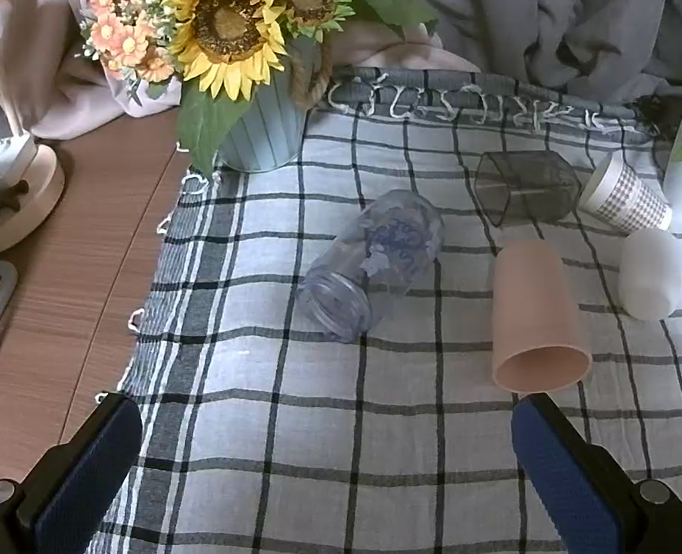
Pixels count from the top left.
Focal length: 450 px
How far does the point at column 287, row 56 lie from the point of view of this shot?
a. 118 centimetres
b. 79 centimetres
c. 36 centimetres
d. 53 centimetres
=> c. 36 centimetres
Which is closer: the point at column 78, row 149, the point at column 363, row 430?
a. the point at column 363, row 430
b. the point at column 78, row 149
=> a. the point at column 363, row 430
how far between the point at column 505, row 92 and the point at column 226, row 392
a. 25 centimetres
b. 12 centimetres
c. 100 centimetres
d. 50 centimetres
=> d. 50 centimetres
